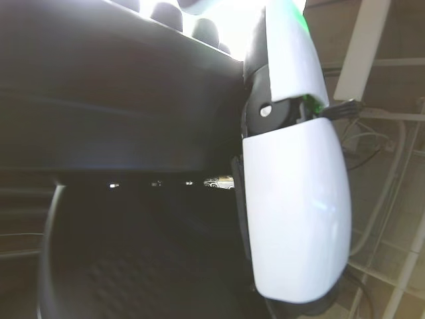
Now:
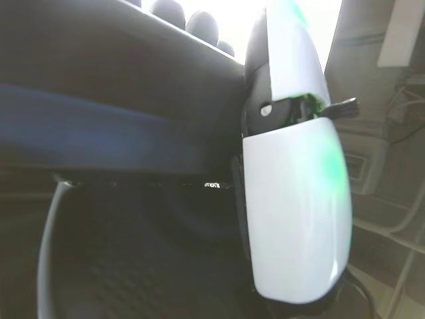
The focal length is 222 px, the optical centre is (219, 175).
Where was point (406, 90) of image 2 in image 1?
[359, 122]
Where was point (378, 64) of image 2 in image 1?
[334, 97]
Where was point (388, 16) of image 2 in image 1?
[343, 51]
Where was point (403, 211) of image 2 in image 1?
[357, 236]
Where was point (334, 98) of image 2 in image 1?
hidden
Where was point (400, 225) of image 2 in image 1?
[354, 249]
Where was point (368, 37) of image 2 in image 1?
[325, 69]
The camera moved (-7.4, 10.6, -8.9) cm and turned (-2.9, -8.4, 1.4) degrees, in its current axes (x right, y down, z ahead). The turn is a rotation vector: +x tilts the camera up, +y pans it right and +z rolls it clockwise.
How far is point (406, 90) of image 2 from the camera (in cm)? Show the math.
In image 1: (359, 122)
Lens distortion: too large to triangulate
Depth ≈ 169.3 cm
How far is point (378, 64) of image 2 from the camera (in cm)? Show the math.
In image 1: (334, 97)
Lens distortion: too large to triangulate
Depth ≈ 168.6 cm
